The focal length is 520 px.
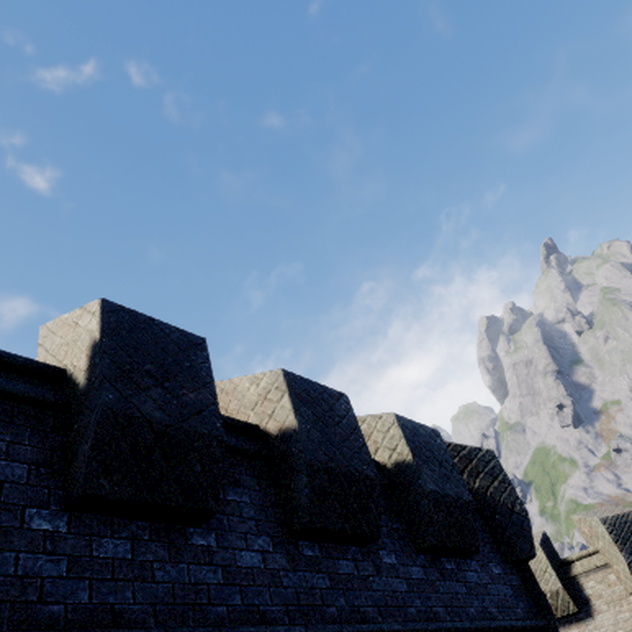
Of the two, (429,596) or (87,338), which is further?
(429,596)

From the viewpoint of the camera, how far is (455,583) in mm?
7861

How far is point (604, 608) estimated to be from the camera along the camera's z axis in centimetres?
1715

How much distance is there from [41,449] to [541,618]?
8399mm

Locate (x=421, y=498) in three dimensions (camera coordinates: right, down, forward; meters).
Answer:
(1.33, 2.42, 7.69)

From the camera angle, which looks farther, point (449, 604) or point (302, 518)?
point (449, 604)

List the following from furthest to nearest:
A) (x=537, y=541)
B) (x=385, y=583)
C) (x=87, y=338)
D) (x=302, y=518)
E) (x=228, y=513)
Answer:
(x=537, y=541) > (x=385, y=583) > (x=302, y=518) > (x=228, y=513) > (x=87, y=338)

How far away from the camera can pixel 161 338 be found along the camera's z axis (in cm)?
508

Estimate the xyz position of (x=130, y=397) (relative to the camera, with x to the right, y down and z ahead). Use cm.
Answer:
(-159, 68, 433)

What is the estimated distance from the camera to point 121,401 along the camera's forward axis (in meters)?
4.23

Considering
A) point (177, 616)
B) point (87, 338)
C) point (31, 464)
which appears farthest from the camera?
point (87, 338)

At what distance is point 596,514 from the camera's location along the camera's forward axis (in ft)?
58.6

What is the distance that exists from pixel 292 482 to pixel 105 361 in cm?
259

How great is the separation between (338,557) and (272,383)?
1995 millimetres

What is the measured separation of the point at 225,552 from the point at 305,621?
41.1 inches

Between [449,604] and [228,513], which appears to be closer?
[228,513]

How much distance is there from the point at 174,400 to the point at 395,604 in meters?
3.71

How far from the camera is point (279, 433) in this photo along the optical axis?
625 cm

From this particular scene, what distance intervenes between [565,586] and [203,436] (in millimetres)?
16525

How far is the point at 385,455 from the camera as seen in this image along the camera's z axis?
821 cm

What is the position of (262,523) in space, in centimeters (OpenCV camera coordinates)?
(-59, 208, 554)

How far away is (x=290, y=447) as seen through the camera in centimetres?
607

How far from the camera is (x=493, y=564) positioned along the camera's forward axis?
9.13 metres
